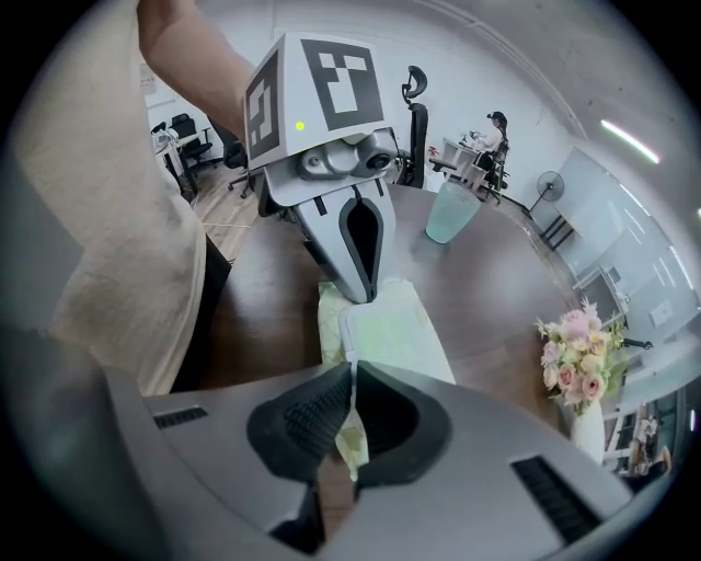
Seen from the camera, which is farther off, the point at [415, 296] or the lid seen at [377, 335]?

The point at [415, 296]

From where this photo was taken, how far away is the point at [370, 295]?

15.1 cm

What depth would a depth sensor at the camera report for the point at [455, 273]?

26.7 cm

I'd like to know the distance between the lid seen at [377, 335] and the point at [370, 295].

3.9 cm

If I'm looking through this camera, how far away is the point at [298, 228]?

27.5 cm

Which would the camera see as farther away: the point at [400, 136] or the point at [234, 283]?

The point at [400, 136]

